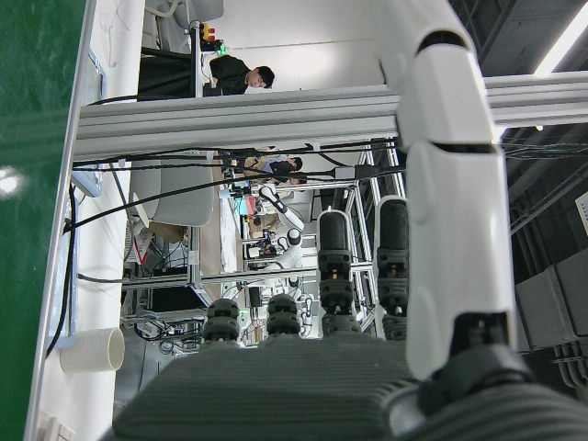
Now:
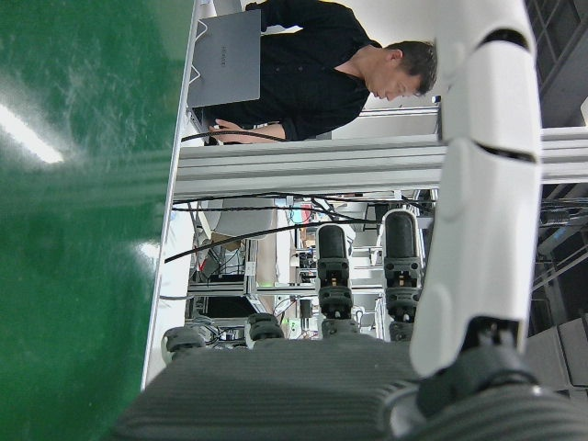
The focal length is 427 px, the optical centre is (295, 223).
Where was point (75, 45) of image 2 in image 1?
out of view
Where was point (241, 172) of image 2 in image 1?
[152, 128]
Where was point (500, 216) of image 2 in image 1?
moved
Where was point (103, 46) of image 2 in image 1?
out of view
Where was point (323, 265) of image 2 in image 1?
moved
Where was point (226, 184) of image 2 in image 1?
[138, 140]
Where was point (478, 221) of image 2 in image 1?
moved
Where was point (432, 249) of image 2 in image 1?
moved
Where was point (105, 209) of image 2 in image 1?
out of view
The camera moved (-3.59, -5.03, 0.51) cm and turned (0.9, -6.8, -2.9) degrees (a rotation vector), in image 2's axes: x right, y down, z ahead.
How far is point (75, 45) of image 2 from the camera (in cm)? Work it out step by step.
In image 1: out of view, so can't triangulate
Depth by eye ~ 21.8 cm
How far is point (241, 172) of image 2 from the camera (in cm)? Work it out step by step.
In image 1: (152, 128)
Lens distortion: small
With the camera's turn undone = (152, 128) rotated by (-0.9, 6.8, 2.9) degrees = (211, 132)
Shift in y = 132 - 172 = -40 px
Pixels from centre = 132 - 223 = -91 px
Depth = (focal length * move down - pixels from centre * move ahead) / shift = (427 * (-5.03) - (-91) * 0.51) / (-40) = (-2147.81 - (-46.41)) / (-40) = -2101.4 / (-40) = 52.5 cm
